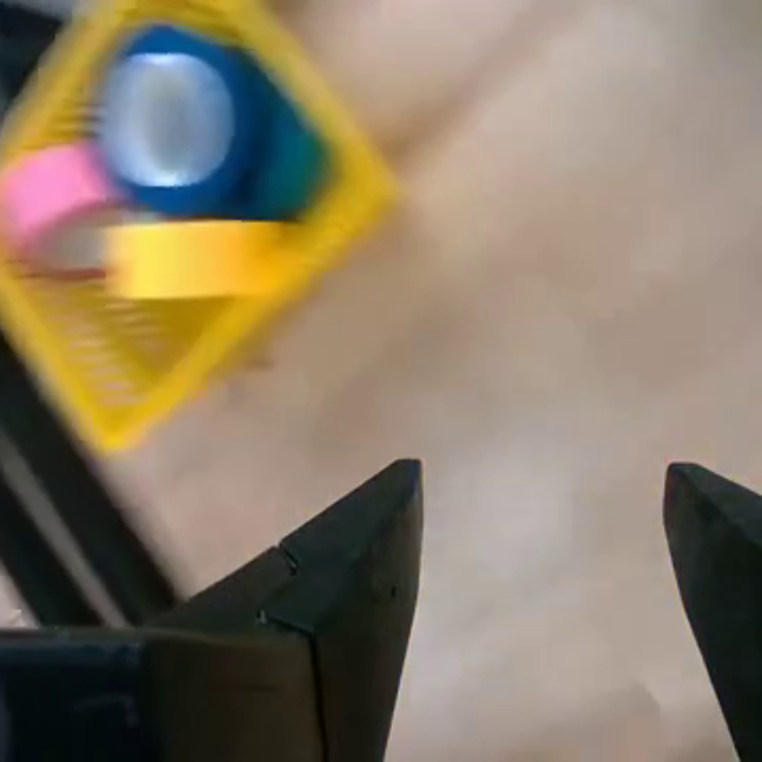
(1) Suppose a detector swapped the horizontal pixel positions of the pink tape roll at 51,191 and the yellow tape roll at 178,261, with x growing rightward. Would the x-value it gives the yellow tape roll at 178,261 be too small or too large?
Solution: Too small.
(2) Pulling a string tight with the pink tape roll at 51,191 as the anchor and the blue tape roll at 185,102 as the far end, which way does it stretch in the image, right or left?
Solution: Right.
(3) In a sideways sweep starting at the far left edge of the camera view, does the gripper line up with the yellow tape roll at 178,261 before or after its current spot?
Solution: Before.
